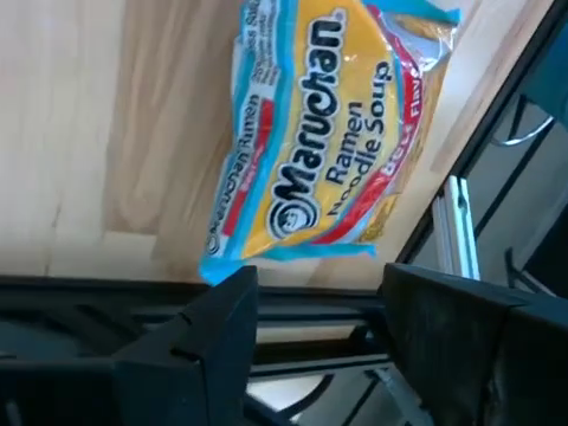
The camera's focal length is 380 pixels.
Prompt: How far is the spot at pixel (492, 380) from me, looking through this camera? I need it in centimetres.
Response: Roughly 6.0 centimetres from the viewpoint.

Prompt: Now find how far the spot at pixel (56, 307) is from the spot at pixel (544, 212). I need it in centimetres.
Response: The distance is about 195.8 centimetres.

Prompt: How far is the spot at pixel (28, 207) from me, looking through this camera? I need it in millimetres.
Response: Its depth is about 165 millimetres.

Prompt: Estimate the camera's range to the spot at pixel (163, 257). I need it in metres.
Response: 0.209 metres or so.

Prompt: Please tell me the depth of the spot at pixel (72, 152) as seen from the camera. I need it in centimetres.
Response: About 16.1 centimetres from the camera.

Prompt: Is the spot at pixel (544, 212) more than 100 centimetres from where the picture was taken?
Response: Yes

